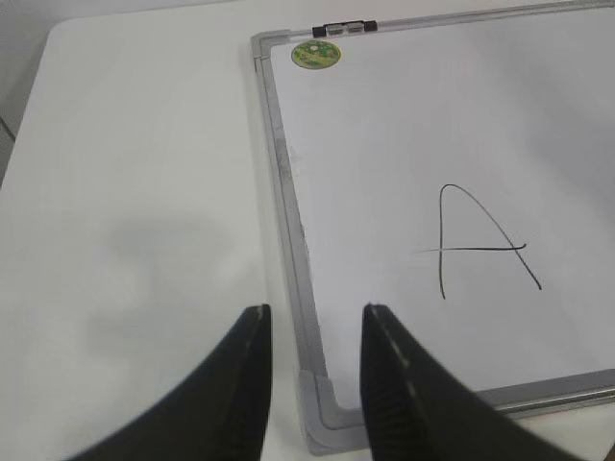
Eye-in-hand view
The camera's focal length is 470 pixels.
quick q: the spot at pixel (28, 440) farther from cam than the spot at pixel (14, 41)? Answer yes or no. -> no
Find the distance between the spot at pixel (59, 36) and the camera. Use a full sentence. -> Along the camera's viewing axis, the spot at pixel (59, 36) is 60.2 cm out.
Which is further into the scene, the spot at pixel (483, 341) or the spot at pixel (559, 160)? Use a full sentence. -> Measured from the camera, the farther of the spot at pixel (483, 341) and the spot at pixel (559, 160) is the spot at pixel (559, 160).
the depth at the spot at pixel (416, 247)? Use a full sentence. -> The spot at pixel (416, 247) lies at roughly 38.7 cm from the camera.
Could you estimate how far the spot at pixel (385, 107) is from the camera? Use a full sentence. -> The distance between the lens and the spot at pixel (385, 107) is 50.0 cm.
